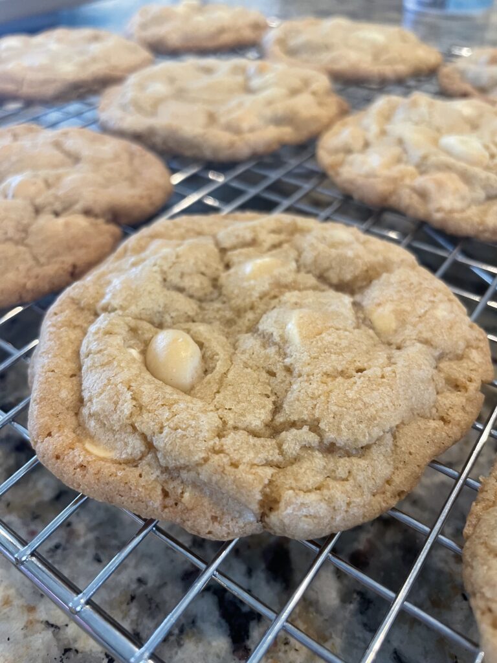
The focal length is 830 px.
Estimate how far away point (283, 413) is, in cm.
15.1
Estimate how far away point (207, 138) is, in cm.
24.1
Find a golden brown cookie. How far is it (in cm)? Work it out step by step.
Location: (220, 108)
Edge pixels: (99, 110), (346, 106)
Apparent size = √((346 - 99)² + (110 - 106)²) = 247 px
Real size ≈ 7.7 cm
Depth = focal length × real size / apparent size = 830 × 7.7 / 247 = 25.9 cm
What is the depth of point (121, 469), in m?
0.147
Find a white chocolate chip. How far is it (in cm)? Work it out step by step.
Location: (174, 359)
Edge pixels: (156, 333), (193, 385)
Apparent size = √((193 - 156)² + (385 - 333)²) = 64 px
Real size ≈ 1.2 cm
Depth = focal length × real size / apparent size = 830 × 1.2 / 64 = 15.6 cm
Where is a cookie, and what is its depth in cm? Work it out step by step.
Location: (254, 375)
Edge pixels: (35, 385), (489, 365)
Apparent size = √((489 - 35)² + (385 - 365)²) = 454 px
Real size ≈ 8.6 cm
Depth = focal length × real size / apparent size = 830 × 8.6 / 454 = 15.7 cm
